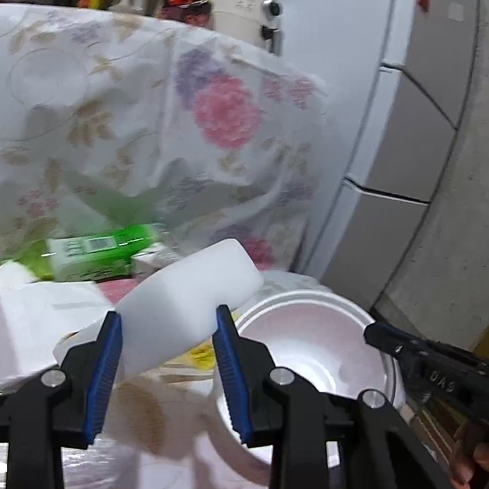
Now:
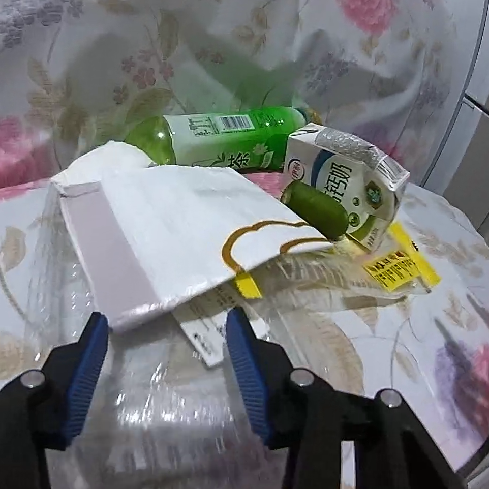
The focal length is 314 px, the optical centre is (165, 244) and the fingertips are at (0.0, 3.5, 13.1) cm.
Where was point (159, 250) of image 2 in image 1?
[29, 344]
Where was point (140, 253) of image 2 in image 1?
[18, 345]
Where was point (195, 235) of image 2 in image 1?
[51, 335]
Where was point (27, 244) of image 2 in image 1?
out of view
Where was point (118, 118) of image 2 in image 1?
[18, 238]
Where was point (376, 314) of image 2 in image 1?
[189, 386]
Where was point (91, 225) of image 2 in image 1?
out of view
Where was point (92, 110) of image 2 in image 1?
out of view
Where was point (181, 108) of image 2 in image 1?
[64, 230]
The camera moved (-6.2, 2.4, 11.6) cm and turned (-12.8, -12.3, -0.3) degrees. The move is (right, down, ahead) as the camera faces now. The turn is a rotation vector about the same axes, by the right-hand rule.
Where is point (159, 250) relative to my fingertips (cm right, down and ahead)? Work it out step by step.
In image 1: (29, 344)
Lens distortion: too large to triangulate
Depth ~ 16.1 cm
Right of the camera = (x - centre x) * depth / focal length = (159 - 165) * 16.1 / 314 = -0.3 cm
Down from the camera = (y - centre y) * depth / focal length = (250 - 244) * 16.1 / 314 = 0.3 cm
Offset = (right, down, depth) - fingertips = (-0.3, 0.3, 16.1) - (0.0, 3.5, 13.1) = (-0.3, -3.2, 3.0) cm
If I closed now, would that point be between the fingertips? no
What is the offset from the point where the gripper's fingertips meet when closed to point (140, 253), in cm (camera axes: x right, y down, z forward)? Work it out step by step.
In image 1: (18, 345)
Lens distortion: too large to triangulate
Depth ~ 16.3 cm
Right of the camera = (x - centre x) * depth / focal length = (140 - 165) * 16.3 / 314 = -1.3 cm
Down from the camera = (y - centre y) * depth / focal length = (253 - 244) * 16.3 / 314 = 0.5 cm
Offset = (right, down, depth) - fingertips = (-1.3, 0.5, 16.3) - (0.0, 3.5, 13.1) = (-1.3, -3.0, 3.2) cm
If I closed now, would that point be between the fingertips? no
